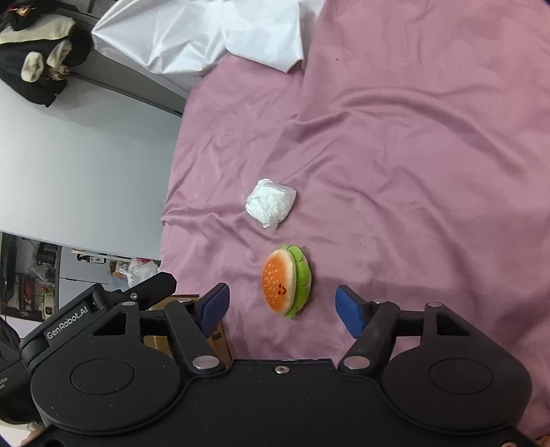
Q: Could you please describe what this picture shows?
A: A black robot gripper with blue fingertips is over a pink cloth that holds a toy burger and a crumpled white item, with assorted things in the background at the left.
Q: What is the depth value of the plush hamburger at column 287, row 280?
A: Close to 8.0 in.
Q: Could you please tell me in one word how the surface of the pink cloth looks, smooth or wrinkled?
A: Wrinkled
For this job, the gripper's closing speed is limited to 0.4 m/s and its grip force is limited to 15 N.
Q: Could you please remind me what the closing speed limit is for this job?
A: The closing speed limit is 0.4 m/s.
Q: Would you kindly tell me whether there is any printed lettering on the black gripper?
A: Yes, there is white lettering printed on the gripper's left side.
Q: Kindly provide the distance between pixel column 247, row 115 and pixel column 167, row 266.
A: My estimate is 12.0 in.
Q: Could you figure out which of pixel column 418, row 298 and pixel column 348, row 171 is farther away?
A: Pixel column 348, row 171 is further.
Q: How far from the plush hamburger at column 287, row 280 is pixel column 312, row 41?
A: I'd say 11.0 in.
